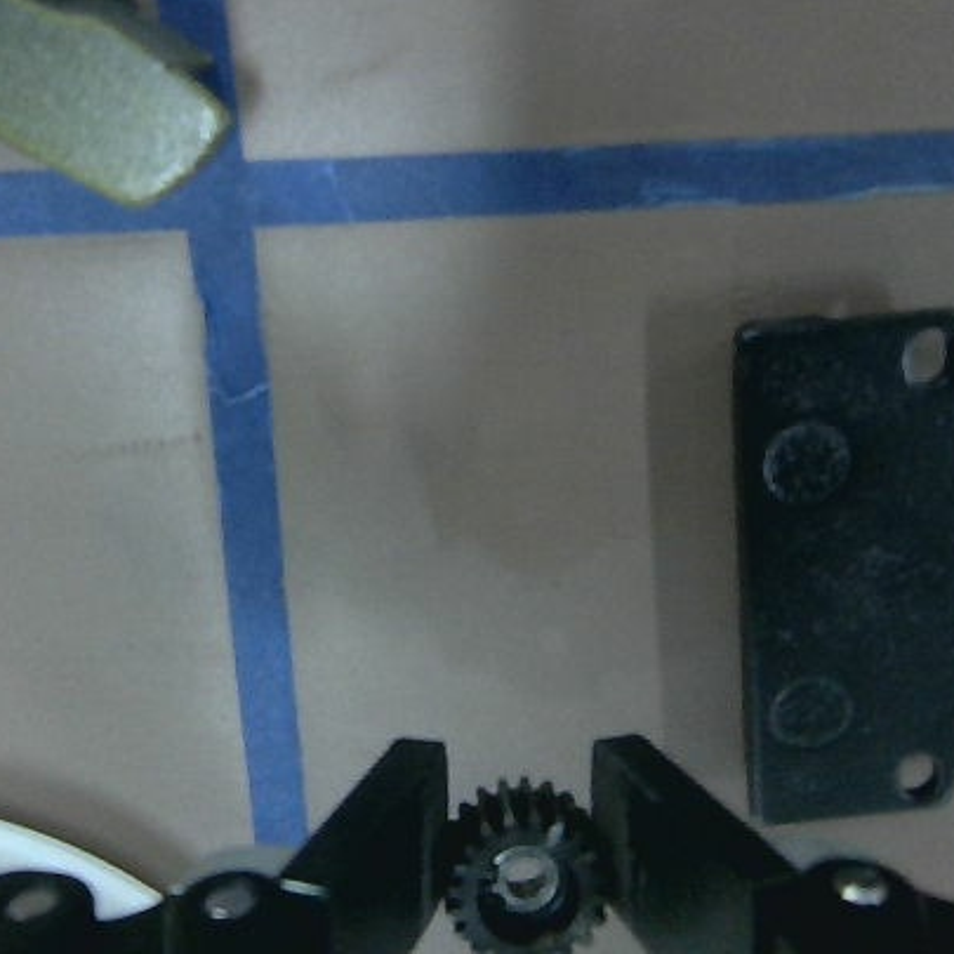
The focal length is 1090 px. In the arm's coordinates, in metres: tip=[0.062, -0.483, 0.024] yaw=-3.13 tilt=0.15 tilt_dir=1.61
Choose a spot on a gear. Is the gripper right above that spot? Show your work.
Gear: at (526, 877)
Going straight down, the gripper lands at: (501, 674)
Error right in the image ≈ 0.000 m
Error up in the image ≈ 0.002 m
Image right, in the arm's axes = (cos(yaw), sin(yaw)) = (cos(-3.13), sin(-3.13)) = (-1.000, -0.012)
Image up, in the arm's axes = (-sin(yaw), cos(yaw)) = (0.012, -1.000)
Move = error right · image right + error up · image up = 0.000 · (-1.000, -0.012) + 0.002 · (0.012, -1.000) = (0.000, -0.002) m
Target = tip + move = (0.062, -0.483) + (0.000, -0.002) = (0.062, -0.485) m
Length of the move = √(0.000² + (-0.002)²) = 0.002 m
Lined up (within 0.02 m)? 0.002 < 0.02, so yes
